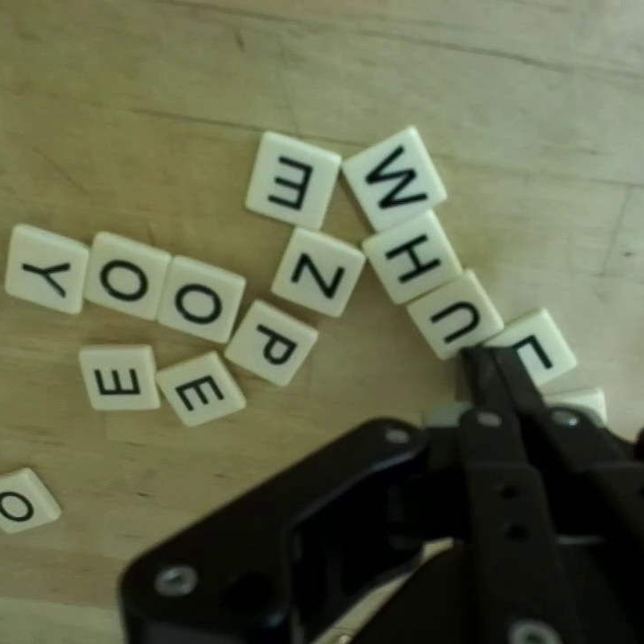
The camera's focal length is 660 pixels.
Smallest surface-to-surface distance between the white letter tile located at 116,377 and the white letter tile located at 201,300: 10 mm
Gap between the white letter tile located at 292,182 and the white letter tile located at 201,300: 17 mm
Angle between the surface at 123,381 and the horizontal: 1 deg
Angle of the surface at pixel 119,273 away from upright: 89 deg
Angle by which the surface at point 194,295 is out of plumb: 89 deg
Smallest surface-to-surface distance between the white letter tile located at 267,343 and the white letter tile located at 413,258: 21 mm
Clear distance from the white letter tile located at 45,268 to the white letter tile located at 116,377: 11 mm
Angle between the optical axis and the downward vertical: 26 deg
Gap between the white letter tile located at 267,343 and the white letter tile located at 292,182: 23 mm
